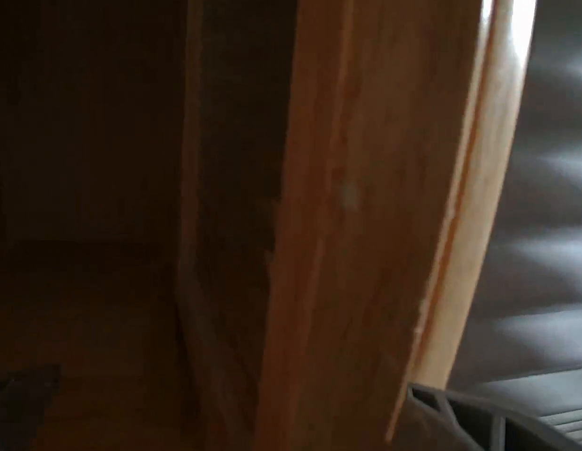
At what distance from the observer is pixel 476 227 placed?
10.7cm

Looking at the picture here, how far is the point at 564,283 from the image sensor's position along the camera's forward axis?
136.1 centimetres

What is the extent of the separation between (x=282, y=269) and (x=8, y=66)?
1.068ft

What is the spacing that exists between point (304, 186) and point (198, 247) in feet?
0.471

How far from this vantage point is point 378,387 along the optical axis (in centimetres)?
7.8

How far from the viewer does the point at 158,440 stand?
17.2cm

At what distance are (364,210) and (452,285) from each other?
0.174 feet

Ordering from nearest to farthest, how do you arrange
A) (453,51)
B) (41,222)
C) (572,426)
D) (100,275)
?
(453,51) → (100,275) → (41,222) → (572,426)

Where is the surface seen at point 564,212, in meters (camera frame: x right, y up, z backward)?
(0.774, 0.040, -1.326)

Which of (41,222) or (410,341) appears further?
(41,222)

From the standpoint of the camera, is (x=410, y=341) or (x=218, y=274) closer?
(x=410, y=341)

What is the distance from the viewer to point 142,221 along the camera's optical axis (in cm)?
38.2

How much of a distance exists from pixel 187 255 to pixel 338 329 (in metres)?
0.171

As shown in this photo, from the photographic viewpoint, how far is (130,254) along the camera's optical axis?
35.3 cm

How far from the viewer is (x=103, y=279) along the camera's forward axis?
0.999 ft

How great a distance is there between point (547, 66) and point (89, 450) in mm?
1304

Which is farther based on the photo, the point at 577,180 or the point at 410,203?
the point at 577,180

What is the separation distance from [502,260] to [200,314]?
4.245 feet

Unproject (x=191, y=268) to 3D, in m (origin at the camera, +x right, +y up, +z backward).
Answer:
(-0.049, -0.021, -0.228)

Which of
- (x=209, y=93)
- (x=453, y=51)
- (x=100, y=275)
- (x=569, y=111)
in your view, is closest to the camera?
(x=453, y=51)

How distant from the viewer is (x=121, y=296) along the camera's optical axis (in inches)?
11.13

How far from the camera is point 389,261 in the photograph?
0.231 ft

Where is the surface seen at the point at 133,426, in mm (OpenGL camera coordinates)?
(-63, -83, -177)
